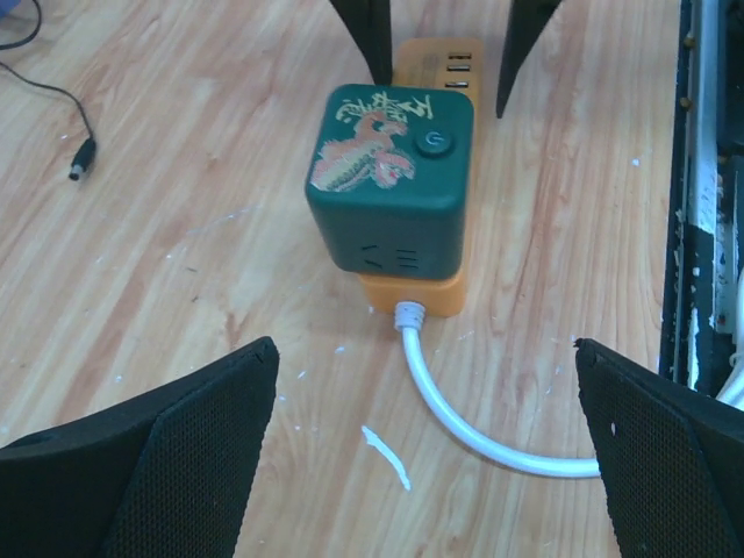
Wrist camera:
how far is the hand from the dark green cube-shaped plug @ [388, 171] at the finger tips
Reply in plain English.
Answer: Looks like 6.2 cm.
how far is the hand from the orange plastic power strip @ [441, 63] at the finger tips
Reply in plain English.
Answer: Looks like 21.1 cm.
